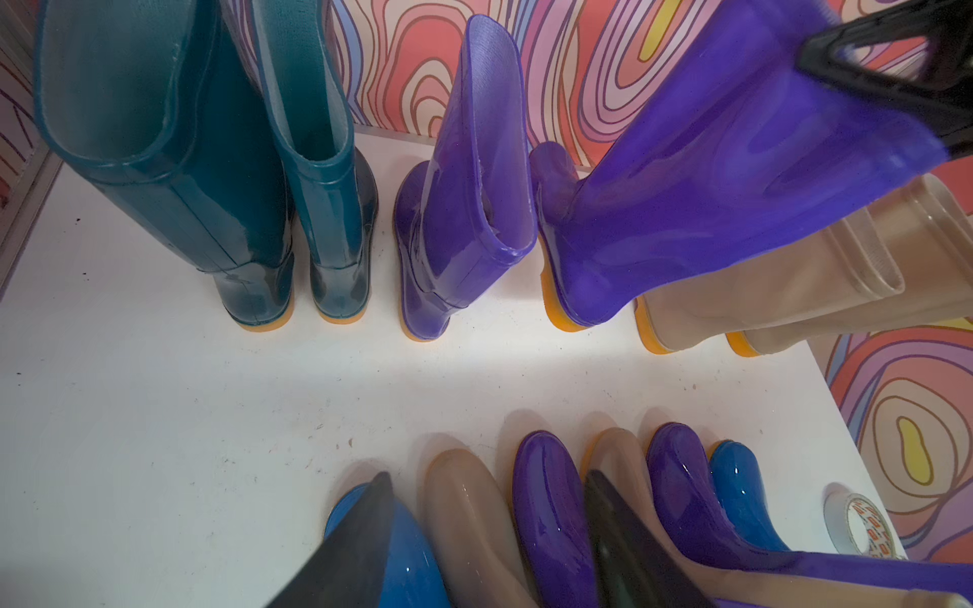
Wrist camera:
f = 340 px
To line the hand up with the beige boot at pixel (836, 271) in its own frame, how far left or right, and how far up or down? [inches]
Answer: Right: 12.1 inches; down: 1.0 inches.
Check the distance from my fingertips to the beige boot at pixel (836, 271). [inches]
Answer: 14.8 inches.
